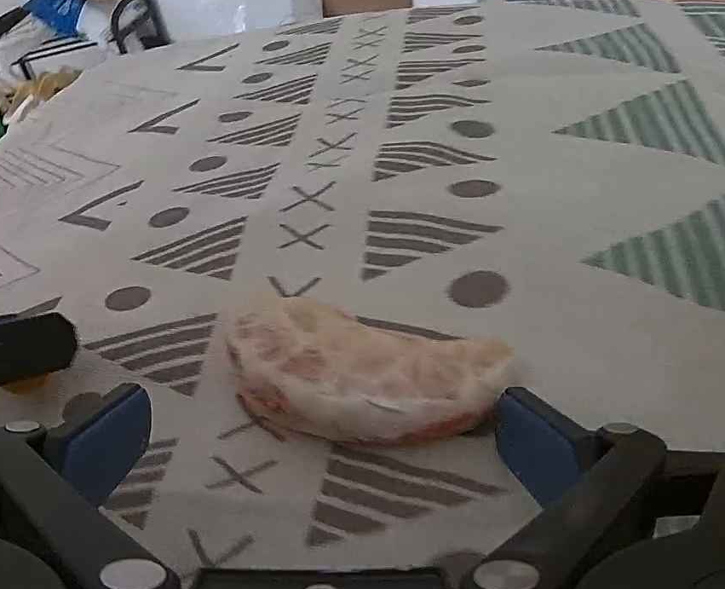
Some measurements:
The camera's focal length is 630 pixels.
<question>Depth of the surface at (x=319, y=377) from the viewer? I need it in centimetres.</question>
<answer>I'd estimate 16.6 centimetres.</answer>
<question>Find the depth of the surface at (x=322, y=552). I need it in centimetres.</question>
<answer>Maybe 14.9 centimetres.</answer>
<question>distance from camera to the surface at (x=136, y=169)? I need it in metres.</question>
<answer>Its depth is about 0.305 metres.</answer>
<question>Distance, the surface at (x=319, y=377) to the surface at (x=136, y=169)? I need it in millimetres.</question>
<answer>roughly 193 millimetres</answer>
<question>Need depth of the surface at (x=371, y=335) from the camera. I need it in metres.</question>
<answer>It's 0.181 metres away.</answer>
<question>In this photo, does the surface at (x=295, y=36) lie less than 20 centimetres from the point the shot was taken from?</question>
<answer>nope</answer>
